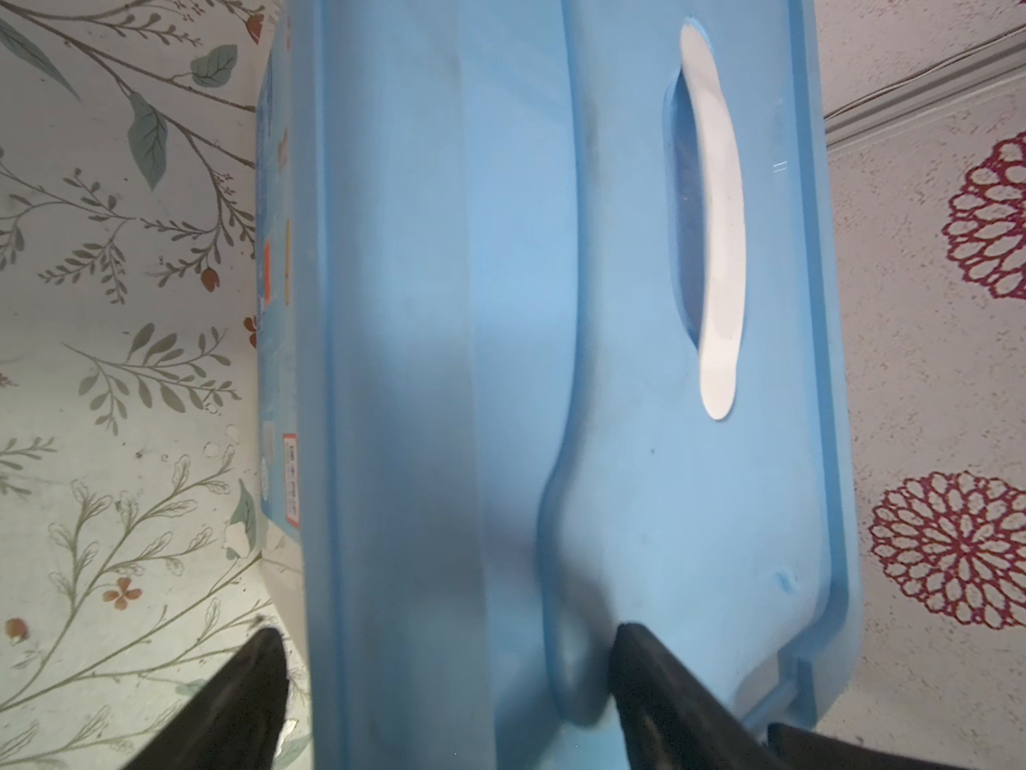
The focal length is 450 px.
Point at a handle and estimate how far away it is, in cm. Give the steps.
Location: (716, 134)
Opposite edges: (707, 41), (728, 412)
Span in pixels = √((728 − 707)² + (412 − 41)²) = 372 px
Actual span ≈ 10.7 cm
Distance = focal length × actual span / span in pixels = 450 × 10.7 / 372 = 12.9 cm
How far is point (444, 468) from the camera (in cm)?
7.1
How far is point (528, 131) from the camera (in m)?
0.089
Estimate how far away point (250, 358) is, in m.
0.227
